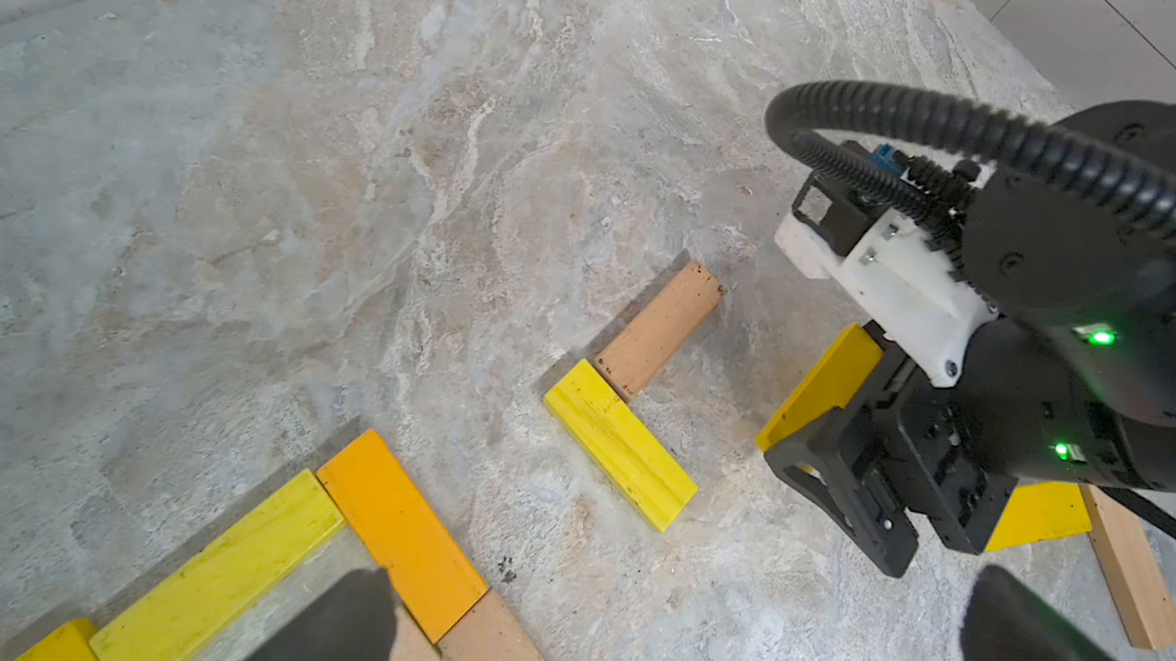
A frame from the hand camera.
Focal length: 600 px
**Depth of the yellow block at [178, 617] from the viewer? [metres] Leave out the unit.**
0.240

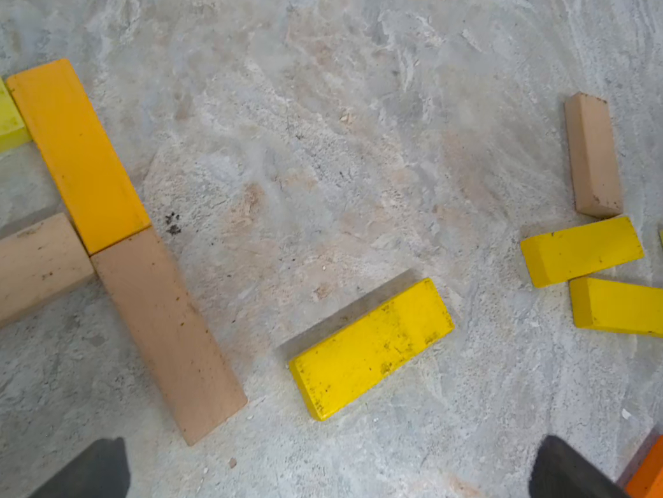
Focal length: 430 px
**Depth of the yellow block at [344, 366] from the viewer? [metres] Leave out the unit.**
0.209

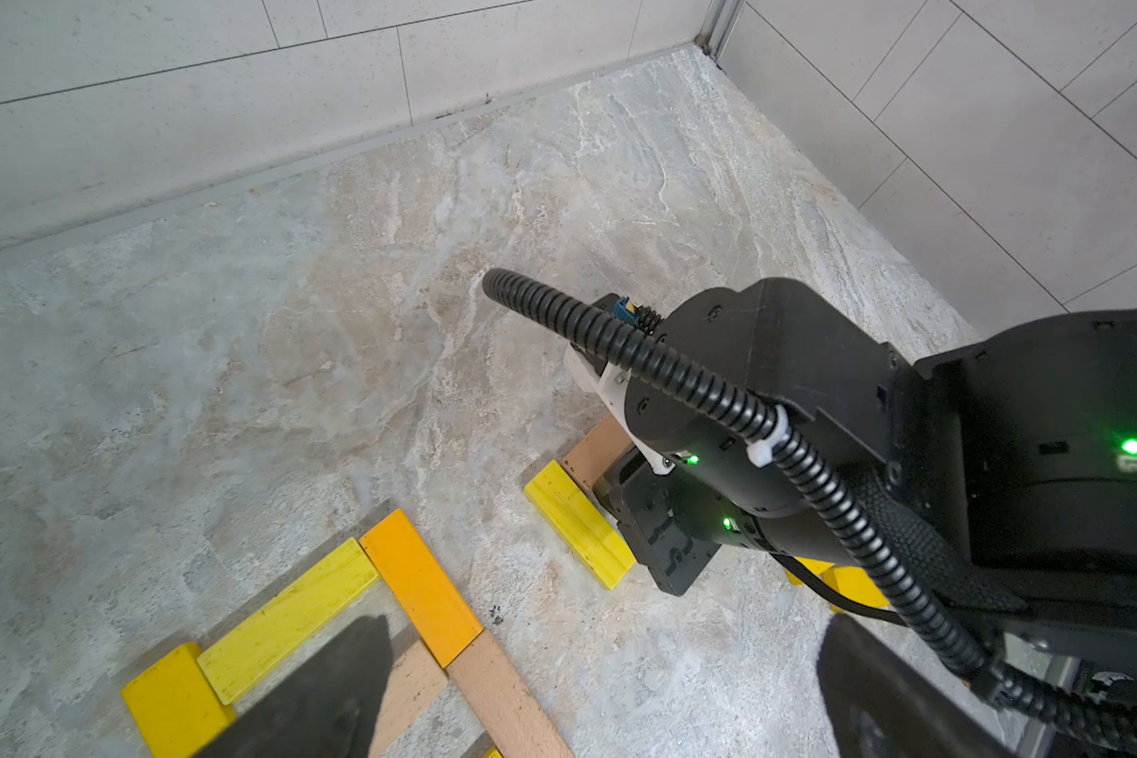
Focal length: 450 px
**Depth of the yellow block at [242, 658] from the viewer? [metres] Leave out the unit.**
0.243

